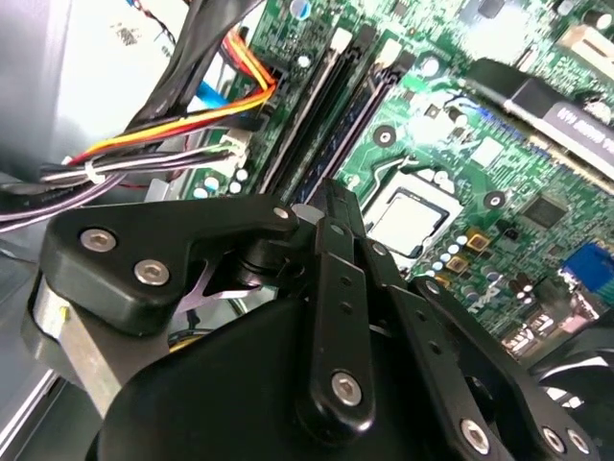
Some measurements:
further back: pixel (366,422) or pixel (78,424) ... pixel (78,424)
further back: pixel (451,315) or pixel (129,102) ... pixel (129,102)
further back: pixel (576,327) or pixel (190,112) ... pixel (576,327)
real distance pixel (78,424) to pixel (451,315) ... 23.8cm
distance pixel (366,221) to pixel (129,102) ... 14.9cm
